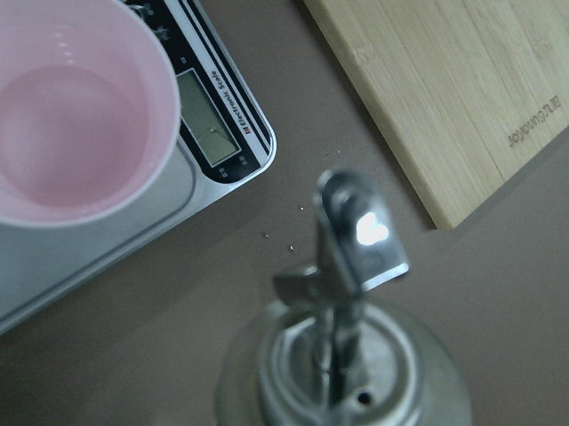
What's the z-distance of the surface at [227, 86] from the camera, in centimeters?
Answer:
24.2 centimetres.
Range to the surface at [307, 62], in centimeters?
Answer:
28.3 centimetres.
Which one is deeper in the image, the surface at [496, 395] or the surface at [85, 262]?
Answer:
The surface at [496, 395].
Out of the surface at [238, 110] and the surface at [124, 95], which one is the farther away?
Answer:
The surface at [238, 110].
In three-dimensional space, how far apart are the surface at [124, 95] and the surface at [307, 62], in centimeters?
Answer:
14.3 centimetres.
